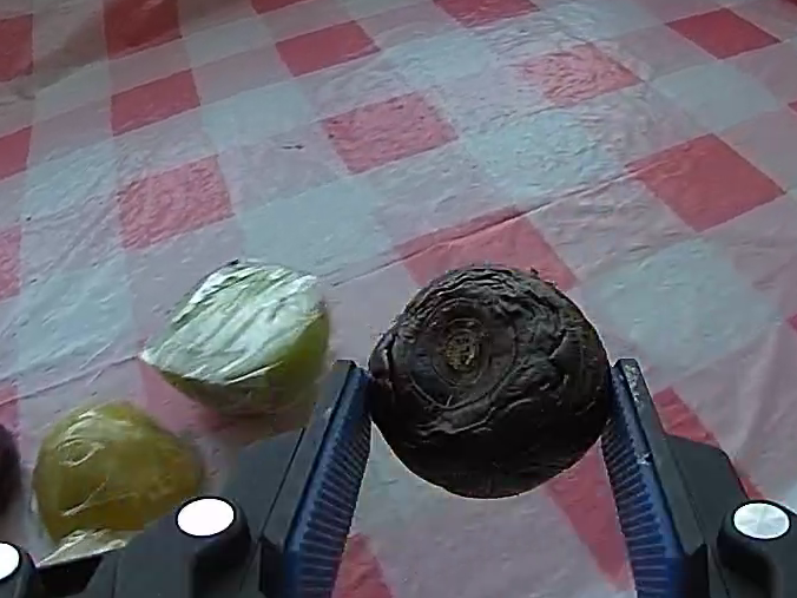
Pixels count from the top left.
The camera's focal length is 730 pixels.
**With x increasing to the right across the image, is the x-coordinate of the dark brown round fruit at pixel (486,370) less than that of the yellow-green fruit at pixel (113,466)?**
No

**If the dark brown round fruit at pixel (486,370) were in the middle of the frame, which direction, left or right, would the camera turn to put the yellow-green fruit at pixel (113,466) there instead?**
Left

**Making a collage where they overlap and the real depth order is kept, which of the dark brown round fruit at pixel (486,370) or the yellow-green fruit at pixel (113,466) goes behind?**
The yellow-green fruit

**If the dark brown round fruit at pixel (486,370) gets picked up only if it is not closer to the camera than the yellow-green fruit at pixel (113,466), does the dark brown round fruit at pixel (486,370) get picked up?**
No

